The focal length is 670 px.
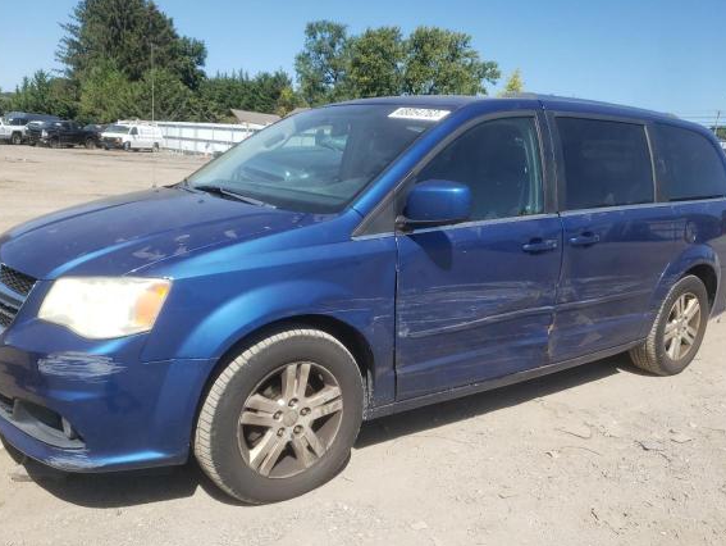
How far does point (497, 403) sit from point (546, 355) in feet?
1.89

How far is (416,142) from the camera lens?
3356mm

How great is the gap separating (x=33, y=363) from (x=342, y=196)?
1.51m

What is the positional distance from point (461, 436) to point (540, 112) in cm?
191

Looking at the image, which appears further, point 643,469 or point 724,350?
point 724,350

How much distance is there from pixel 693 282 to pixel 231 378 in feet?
12.2

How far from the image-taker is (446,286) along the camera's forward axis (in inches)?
131

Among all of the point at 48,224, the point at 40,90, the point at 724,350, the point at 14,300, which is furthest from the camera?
the point at 40,90

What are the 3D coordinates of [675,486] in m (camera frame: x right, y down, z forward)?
(1.60, 1.10, 3.46)

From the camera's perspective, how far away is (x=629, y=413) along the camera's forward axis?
4.37m

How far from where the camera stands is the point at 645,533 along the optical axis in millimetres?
3013

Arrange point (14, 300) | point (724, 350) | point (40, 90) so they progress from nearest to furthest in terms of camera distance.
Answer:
point (14, 300) → point (724, 350) → point (40, 90)

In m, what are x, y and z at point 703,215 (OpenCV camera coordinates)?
(2.45, -0.41, 4.87)

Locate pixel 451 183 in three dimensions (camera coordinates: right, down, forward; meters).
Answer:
(0.42, -0.42, 3.18)

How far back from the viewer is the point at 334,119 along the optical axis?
3.98 m

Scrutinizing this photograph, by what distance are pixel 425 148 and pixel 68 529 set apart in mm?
2339

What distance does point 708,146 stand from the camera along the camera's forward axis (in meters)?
5.22

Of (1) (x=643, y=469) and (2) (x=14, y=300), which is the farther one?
(1) (x=643, y=469)

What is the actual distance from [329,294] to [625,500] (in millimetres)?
1786

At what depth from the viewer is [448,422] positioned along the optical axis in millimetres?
3995

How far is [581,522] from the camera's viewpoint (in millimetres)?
3064

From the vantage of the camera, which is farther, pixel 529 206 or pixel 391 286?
pixel 529 206

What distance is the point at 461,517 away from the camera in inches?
119
